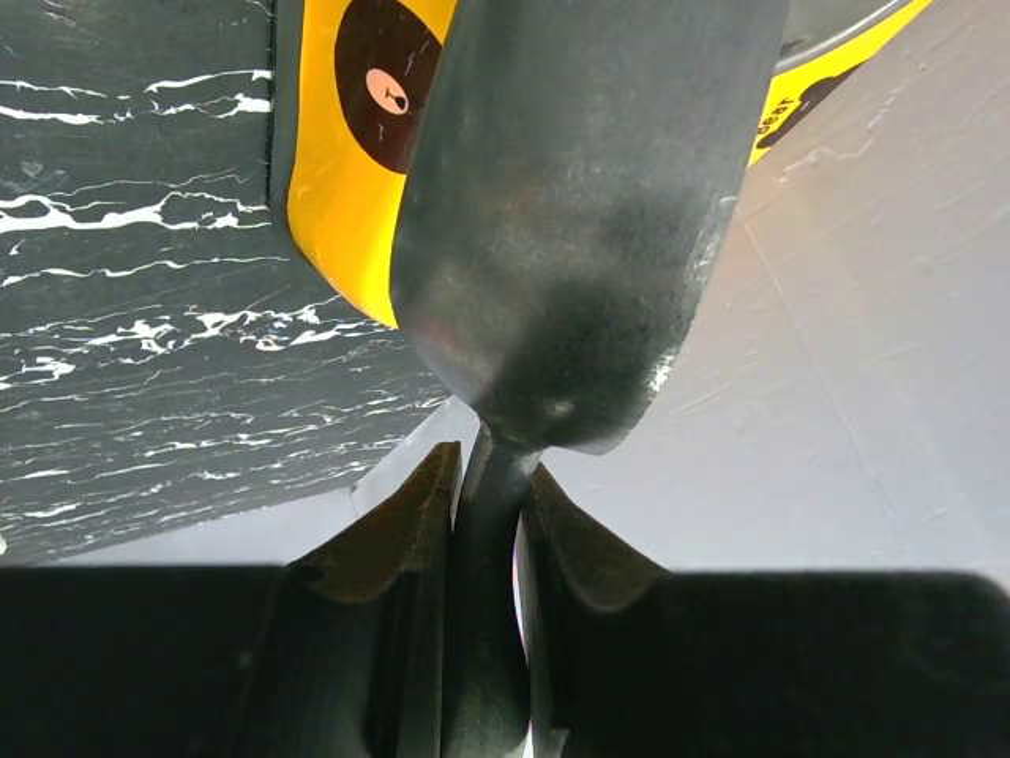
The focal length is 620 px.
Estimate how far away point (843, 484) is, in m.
0.311
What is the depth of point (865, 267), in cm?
28.4
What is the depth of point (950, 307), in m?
0.258
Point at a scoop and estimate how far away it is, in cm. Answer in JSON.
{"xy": [587, 138], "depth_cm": 8.3}
